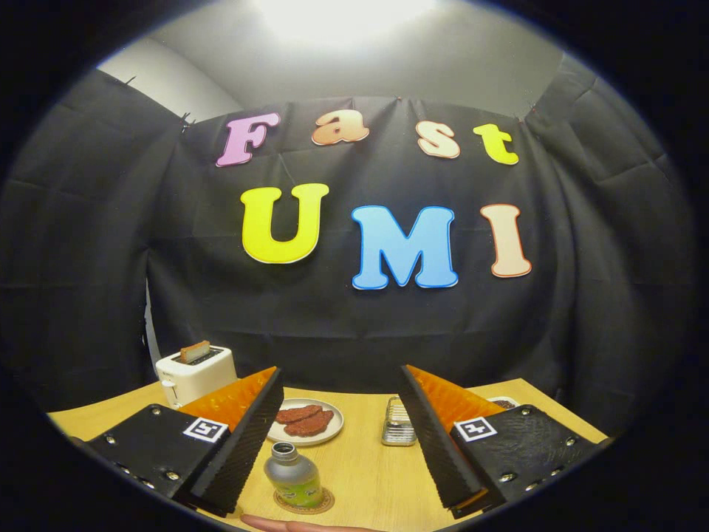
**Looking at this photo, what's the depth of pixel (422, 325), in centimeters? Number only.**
70.3

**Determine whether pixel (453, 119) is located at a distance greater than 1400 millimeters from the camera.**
no

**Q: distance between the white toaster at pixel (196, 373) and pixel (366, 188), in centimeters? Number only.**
77.7

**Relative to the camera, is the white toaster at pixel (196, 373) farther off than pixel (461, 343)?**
no

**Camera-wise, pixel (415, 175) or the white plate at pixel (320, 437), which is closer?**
white plate at pixel (320, 437)

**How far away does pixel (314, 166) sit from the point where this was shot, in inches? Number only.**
31.3

